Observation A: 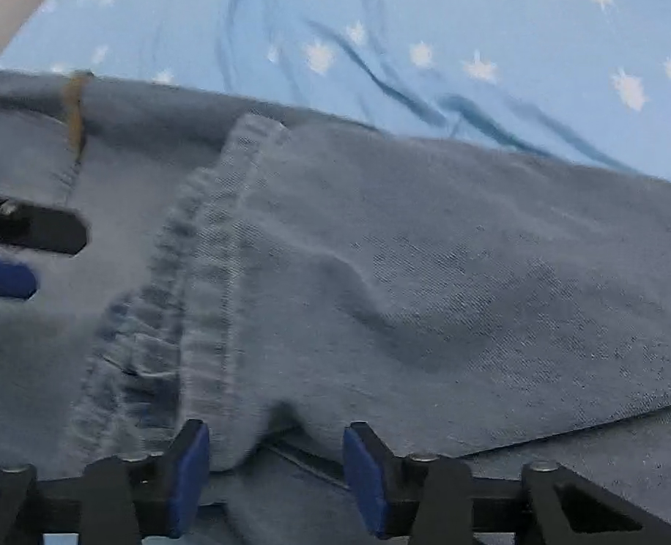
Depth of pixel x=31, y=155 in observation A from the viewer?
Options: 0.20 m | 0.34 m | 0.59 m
0.34 m
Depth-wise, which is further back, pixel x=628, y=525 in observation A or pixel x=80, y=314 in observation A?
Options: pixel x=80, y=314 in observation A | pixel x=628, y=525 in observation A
pixel x=80, y=314 in observation A
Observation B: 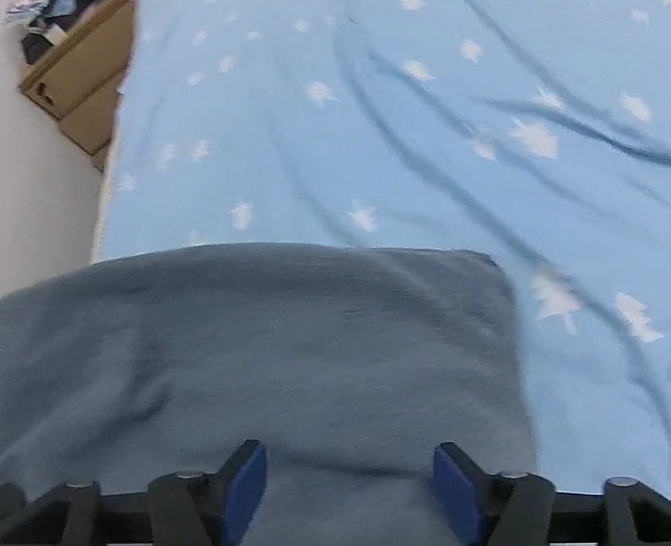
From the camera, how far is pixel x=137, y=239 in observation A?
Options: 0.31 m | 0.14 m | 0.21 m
0.31 m
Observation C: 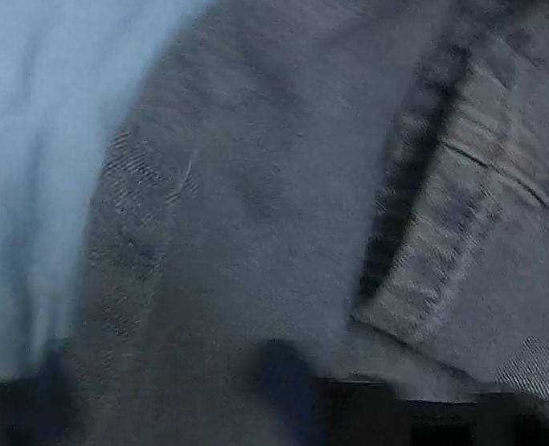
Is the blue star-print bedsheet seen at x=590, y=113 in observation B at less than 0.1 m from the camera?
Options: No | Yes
No
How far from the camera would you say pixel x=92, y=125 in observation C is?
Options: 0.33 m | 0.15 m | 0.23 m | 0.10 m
0.15 m
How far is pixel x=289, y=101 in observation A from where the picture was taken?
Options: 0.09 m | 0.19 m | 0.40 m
0.40 m
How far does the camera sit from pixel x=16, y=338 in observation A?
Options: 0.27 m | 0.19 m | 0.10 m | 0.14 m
0.27 m
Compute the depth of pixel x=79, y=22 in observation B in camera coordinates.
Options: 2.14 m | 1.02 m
1.02 m
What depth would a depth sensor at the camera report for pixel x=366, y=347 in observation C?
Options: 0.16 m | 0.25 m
0.16 m
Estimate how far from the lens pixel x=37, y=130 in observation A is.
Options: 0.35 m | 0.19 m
0.35 m
